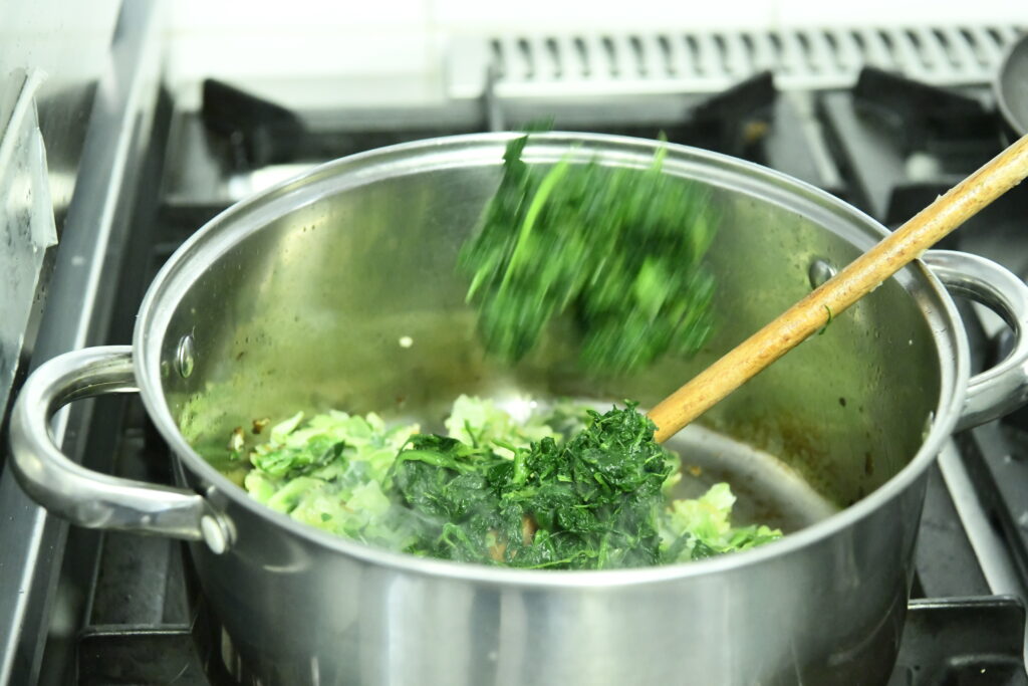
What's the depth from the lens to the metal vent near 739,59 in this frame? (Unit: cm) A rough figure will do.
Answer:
104 centimetres
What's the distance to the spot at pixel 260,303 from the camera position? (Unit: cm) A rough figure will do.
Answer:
78 centimetres
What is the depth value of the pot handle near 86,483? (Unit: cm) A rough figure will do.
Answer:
61 centimetres
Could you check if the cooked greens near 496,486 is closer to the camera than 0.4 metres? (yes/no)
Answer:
no
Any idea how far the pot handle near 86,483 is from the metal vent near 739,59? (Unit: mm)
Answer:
548 millimetres
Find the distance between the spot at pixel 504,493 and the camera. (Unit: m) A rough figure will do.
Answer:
0.72 metres
